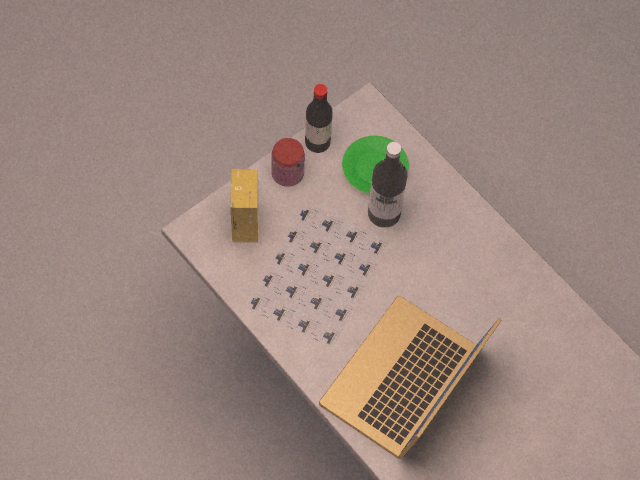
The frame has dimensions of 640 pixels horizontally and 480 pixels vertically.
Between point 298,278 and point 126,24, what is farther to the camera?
point 126,24

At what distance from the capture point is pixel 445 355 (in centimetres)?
315.0

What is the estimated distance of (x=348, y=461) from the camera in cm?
379.9

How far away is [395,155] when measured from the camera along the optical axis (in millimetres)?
3039

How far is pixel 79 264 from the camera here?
4.024m

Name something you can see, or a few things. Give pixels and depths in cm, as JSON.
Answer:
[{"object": "bottle", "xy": [318, 121], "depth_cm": 324.7}]

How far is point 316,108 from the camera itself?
126.90 inches

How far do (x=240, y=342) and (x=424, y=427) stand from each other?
44.98 inches

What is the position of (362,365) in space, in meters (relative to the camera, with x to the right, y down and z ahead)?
(0.092, 0.272, 3.134)

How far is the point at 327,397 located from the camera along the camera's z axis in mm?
3100

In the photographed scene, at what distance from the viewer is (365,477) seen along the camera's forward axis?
3781mm

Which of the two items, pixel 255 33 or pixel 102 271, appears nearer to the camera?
pixel 102 271

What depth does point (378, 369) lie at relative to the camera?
3.131 metres

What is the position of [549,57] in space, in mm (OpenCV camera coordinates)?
(694, -552, 4367)

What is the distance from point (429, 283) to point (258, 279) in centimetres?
38.3

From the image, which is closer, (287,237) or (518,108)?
(287,237)

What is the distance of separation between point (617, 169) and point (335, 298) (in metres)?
1.336

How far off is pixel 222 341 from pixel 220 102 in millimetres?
758
